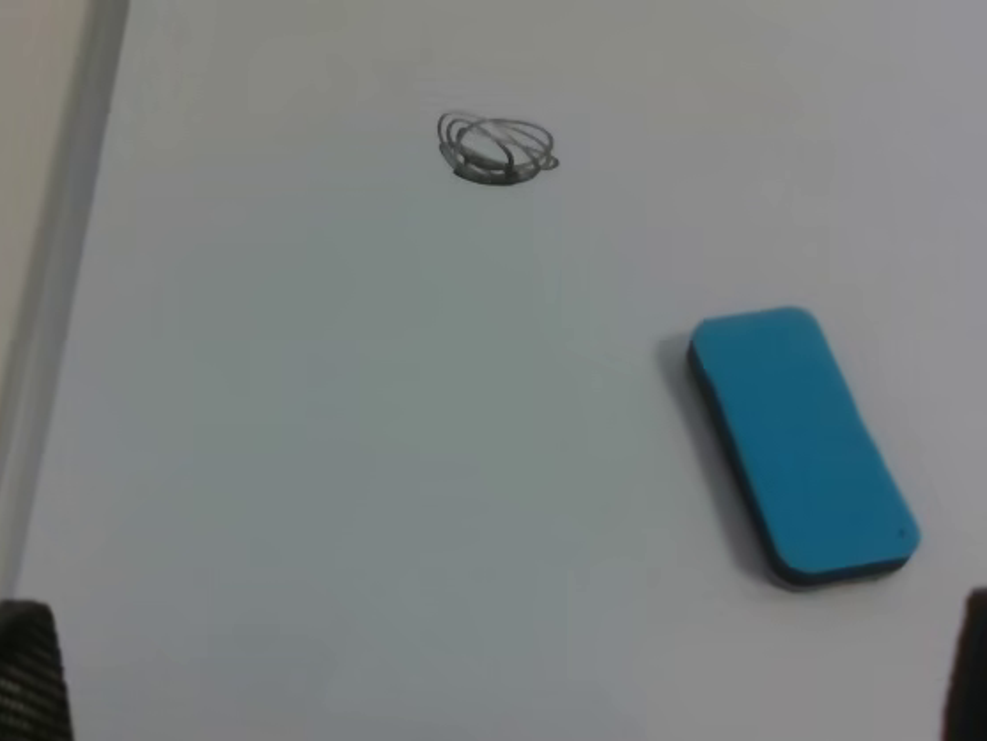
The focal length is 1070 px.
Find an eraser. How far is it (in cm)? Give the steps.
Pixel: (803, 444)
Opposite edges: (750, 312), (855, 579)
Span in pixels = sqrt((855 - 750)^2 + (579 - 312)^2) = 287 px
True span ≈ 13.0 cm
Distance from the camera = focal length * true span / span in pixels = 1070 * 13.0 / 287 = 48.5 cm
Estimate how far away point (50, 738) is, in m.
0.089
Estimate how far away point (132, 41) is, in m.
0.639
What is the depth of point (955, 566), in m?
0.450
